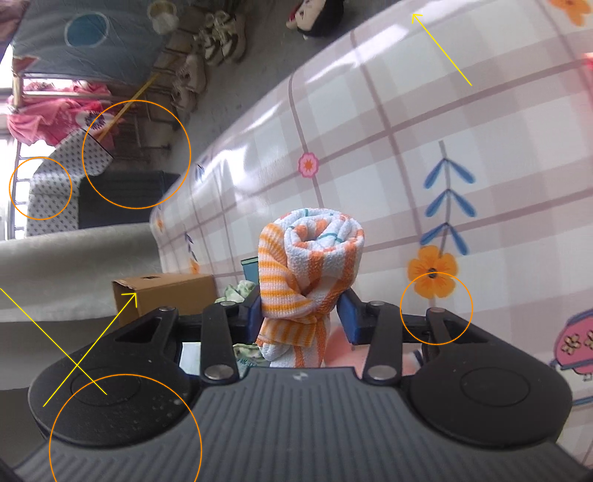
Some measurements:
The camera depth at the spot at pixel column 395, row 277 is 187 mm.
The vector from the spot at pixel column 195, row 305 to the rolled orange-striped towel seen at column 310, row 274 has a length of 287 mm.
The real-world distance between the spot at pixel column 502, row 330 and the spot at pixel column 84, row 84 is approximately 2241 mm.
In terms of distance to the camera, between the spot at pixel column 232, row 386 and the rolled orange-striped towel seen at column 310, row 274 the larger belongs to the rolled orange-striped towel seen at column 310, row 274.
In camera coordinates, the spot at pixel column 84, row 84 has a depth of 1271 mm.
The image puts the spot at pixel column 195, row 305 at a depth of 345 mm.
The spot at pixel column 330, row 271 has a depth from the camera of 111 mm.
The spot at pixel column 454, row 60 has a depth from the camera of 136 mm.
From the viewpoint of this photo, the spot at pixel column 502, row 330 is 135 mm away.
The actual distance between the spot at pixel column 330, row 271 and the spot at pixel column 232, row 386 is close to 66 mm.
